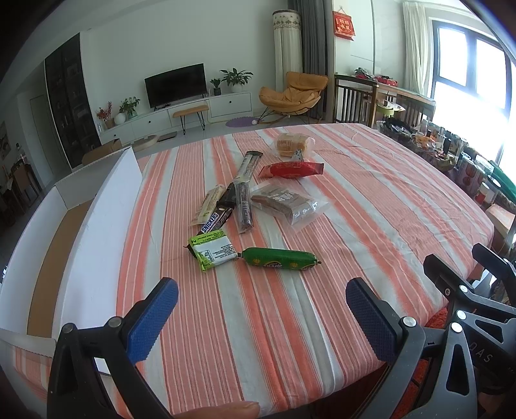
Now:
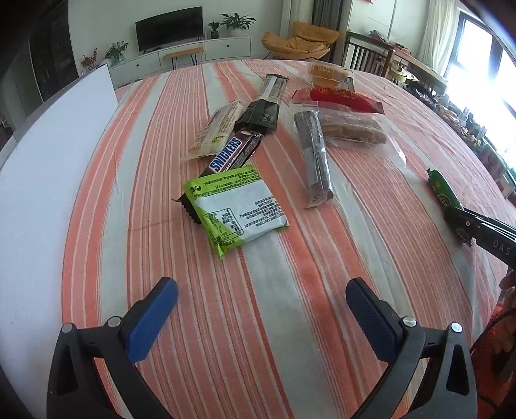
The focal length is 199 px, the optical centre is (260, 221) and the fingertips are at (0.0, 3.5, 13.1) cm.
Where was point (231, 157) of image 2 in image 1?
[212, 224]
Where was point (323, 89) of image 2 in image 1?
[278, 164]
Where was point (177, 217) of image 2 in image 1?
[186, 255]
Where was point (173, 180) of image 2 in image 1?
[184, 236]
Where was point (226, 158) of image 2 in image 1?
[209, 225]
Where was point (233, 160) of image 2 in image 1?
[213, 226]
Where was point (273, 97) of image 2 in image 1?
[245, 176]
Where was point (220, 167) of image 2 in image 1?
[206, 230]
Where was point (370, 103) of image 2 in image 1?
[312, 168]
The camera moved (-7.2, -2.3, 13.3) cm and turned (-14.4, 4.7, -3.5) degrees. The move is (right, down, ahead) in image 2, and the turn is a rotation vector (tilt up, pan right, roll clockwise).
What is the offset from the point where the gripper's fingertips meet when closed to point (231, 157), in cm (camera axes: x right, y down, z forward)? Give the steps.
In image 1: (212, 224)
Lens distortion: small
With the camera's turn undone = (212, 224) rotated by (14.4, -4.7, 3.5) degrees = (194, 169)
Parallax in x = 194 − 231 = -37 px
Pixels from centre = 194 − 260 = -66 px
Depth = (focal length × move right − pixels from centre × move ahead) / parallax = (199 × (-7.2) − (-66) × 13.3) / (-37) = (-1432.8 − (-877.8)) / (-37) = -555 / (-37) = 15.0 cm
Right of the camera ≈ -2.3 cm
Down from the camera ≈ -5.0 cm
Offset = (right, down, depth) − fingertips = (-2.3, -5.0, 15.0) − (0.0, 3.5, 13.1) = (-2.3, -8.5, 1.9) cm
Between the fingers? no
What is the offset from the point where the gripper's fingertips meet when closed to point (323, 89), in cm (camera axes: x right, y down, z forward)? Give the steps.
In image 1: (278, 164)
Lens distortion: too large to triangulate
Depth ≈ 22.3 cm
Right of the camera ≈ 8.7 cm
Down from the camera ≈ -18.4 cm
Offset = (right, down, depth) − fingertips = (8.7, -18.4, 22.3) − (0.0, 3.5, 13.1) = (8.7, -21.9, 9.2) cm
Between the fingers? no
